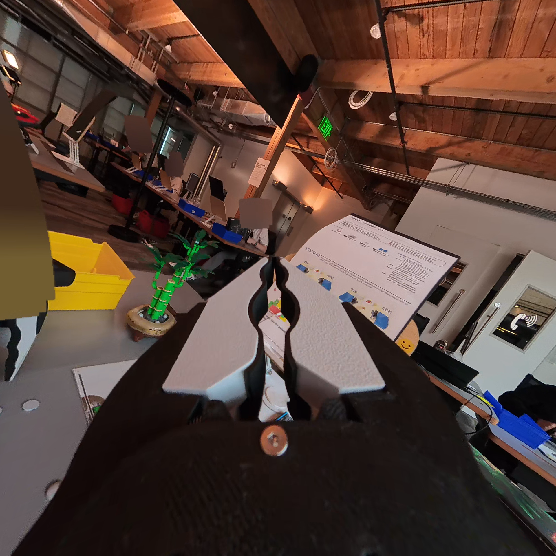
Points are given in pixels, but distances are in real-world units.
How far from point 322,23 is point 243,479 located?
4.183m

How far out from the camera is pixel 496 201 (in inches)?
132.46

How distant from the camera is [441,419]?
0.057 m

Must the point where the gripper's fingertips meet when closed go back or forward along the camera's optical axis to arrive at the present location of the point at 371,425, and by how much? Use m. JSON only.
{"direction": "back", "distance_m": 0.097}

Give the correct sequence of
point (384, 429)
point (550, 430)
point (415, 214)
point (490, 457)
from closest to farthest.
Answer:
1. point (384, 429)
2. point (490, 457)
3. point (550, 430)
4. point (415, 214)

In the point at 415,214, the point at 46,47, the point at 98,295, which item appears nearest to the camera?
the point at 98,295

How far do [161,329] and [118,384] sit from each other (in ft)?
1.700

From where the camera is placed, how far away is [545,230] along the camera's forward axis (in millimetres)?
3229

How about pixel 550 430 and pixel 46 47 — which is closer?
pixel 550 430

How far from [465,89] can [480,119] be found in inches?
35.51

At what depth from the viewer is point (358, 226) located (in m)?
0.613

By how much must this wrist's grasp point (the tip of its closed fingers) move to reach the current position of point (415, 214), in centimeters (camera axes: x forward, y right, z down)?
(404.0, 247.2, -112.9)

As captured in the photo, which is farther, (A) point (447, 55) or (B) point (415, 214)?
(B) point (415, 214)

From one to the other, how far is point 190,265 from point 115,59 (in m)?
7.206

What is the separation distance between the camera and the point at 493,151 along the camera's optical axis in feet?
10.365

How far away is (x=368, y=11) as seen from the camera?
7.950 feet

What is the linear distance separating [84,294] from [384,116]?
4771 mm

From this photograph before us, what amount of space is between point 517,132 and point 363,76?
2.012 m

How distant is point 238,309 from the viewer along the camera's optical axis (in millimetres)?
92

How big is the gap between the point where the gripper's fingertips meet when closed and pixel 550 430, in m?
2.351

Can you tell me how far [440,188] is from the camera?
3.862 metres

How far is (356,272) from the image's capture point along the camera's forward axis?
0.502m

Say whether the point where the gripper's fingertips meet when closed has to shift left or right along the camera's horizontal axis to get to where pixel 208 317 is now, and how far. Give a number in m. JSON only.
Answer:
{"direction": "left", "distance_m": 0.025}

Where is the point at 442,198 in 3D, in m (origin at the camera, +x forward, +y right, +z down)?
(3.937, 2.783, -1.341)

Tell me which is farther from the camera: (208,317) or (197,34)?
(197,34)

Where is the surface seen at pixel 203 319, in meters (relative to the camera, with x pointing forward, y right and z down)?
(0.088, -0.028, 0.016)

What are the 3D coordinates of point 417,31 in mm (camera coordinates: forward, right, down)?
(2362, 1412, -2500)
